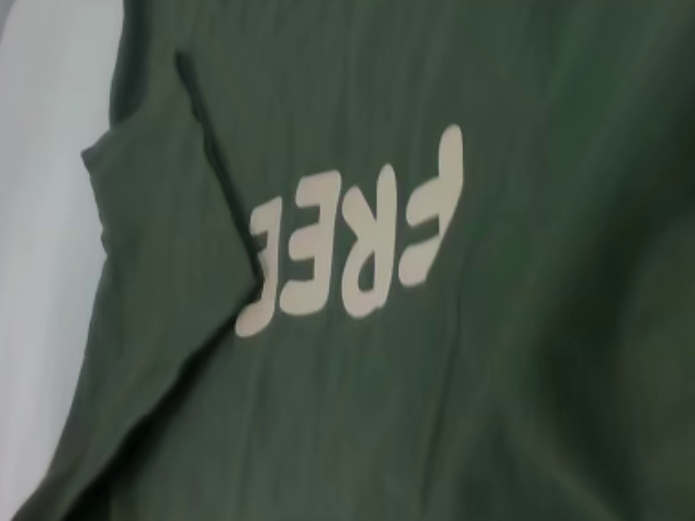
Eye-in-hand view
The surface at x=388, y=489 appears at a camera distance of 13.0 inches.
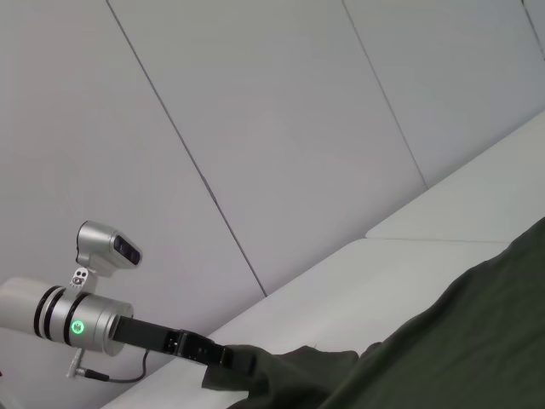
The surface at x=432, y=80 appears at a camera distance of 40.2 inches.
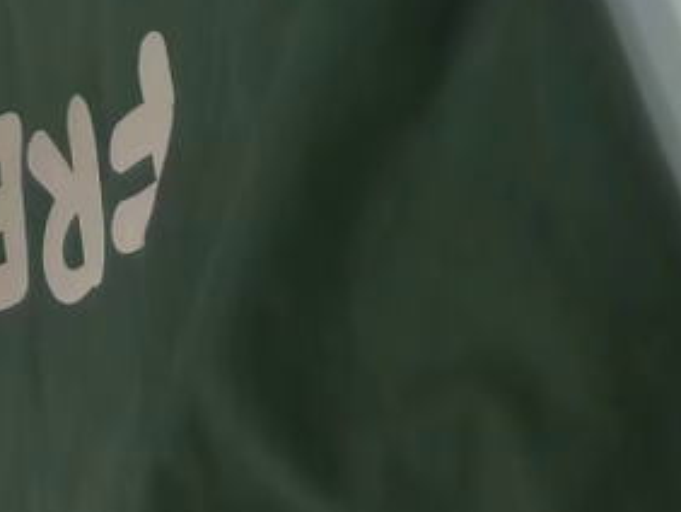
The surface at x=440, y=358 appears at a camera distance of 9.5 inches.
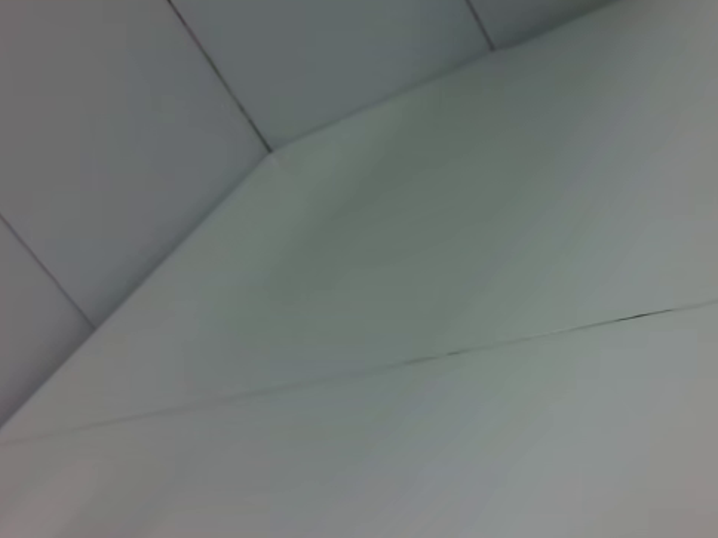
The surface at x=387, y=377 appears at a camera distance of 22.4 inches.
